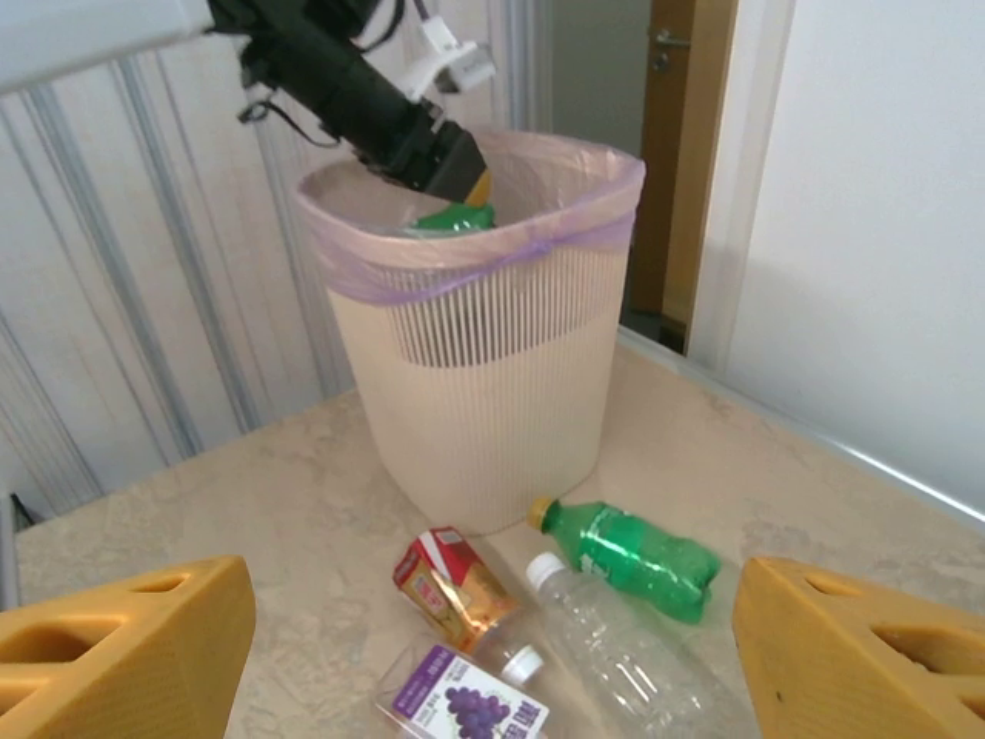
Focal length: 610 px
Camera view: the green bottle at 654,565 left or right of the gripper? Right.
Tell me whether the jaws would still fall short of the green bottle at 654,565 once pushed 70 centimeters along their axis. No
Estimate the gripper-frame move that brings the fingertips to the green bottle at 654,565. 12.5 centimeters right; 27.9 centimeters down; 28.4 centimeters forward.
